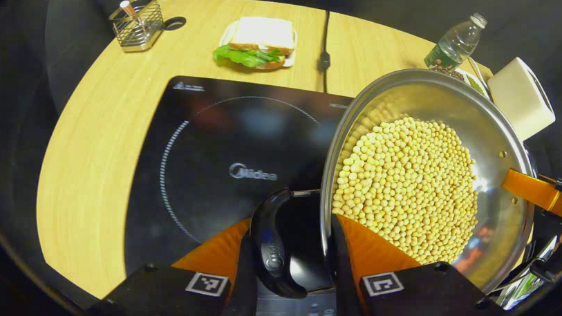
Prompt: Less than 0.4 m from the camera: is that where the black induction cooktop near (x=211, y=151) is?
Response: yep

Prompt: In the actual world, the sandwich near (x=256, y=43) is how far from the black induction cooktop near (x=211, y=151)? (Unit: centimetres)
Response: 20 cm

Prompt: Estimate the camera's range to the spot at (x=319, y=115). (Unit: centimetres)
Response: 26 cm

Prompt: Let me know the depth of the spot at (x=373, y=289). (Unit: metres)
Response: 0.06 m

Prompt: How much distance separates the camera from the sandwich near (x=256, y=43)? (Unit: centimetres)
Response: 30 cm

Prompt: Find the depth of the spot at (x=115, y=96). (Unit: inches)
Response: 11 in

